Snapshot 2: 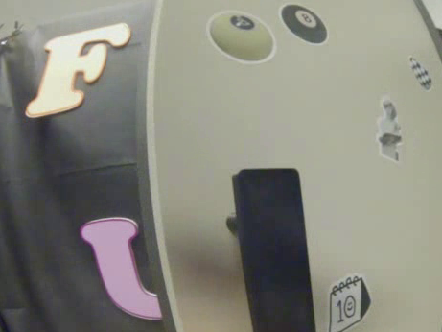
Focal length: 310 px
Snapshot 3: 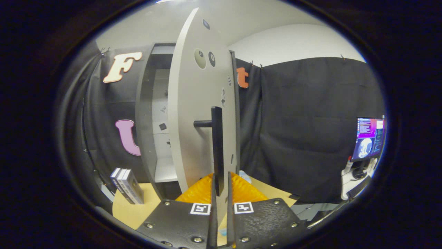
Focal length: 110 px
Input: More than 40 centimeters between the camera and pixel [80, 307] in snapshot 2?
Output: Yep.
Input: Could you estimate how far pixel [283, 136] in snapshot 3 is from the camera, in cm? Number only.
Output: 105.8
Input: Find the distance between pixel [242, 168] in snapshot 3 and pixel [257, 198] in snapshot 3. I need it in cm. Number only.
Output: 124.0
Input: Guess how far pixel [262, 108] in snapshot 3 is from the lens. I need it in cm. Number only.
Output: 125.7
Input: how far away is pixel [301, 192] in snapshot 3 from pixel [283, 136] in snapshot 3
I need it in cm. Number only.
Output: 78.3
